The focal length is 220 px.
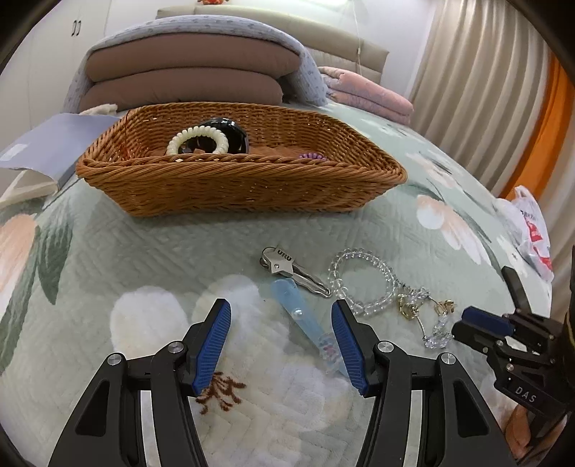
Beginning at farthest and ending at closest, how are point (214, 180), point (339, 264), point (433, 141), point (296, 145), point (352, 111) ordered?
point (433, 141), point (352, 111), point (296, 145), point (339, 264), point (214, 180)

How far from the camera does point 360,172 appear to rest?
154 mm

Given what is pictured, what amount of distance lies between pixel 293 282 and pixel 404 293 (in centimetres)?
9.9

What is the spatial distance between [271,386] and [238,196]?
0.14 m

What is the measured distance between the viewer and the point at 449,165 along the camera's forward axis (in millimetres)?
722

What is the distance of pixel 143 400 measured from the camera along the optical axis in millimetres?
76

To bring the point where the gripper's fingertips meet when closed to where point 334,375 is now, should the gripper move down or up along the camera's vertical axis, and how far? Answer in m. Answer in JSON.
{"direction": "down", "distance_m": 0.040}

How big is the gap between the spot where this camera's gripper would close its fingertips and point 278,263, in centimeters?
2.8

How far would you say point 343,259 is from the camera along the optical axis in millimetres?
176

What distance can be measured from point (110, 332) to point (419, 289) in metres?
0.24

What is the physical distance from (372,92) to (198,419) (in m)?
1.47

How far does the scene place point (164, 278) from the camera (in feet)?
0.43

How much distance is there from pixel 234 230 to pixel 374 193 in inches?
5.19

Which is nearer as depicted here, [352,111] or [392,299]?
[392,299]

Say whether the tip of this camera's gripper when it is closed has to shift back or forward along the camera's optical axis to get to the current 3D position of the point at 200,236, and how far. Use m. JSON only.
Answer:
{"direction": "forward", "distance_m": 0.029}

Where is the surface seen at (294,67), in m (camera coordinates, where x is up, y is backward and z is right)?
(0.532, -0.505, 0.033)

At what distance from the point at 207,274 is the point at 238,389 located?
76 millimetres

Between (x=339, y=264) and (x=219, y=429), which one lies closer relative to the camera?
(x=219, y=429)

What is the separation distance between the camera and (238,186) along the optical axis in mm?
155

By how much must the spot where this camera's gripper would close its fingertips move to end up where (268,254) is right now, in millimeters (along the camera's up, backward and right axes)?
(29, -19, -10)

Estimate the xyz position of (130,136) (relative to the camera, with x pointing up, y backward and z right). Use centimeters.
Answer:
(11.5, -17.2, -16.1)

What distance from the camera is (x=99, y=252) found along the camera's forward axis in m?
0.13

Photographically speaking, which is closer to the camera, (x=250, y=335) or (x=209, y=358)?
(x=209, y=358)

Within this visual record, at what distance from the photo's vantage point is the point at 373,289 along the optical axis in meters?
0.16

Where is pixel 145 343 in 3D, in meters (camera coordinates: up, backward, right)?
(-0.055, -0.098, -0.077)

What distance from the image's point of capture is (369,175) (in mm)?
158

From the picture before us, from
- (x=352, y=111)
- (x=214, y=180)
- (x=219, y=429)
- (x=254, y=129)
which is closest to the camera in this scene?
(x=219, y=429)
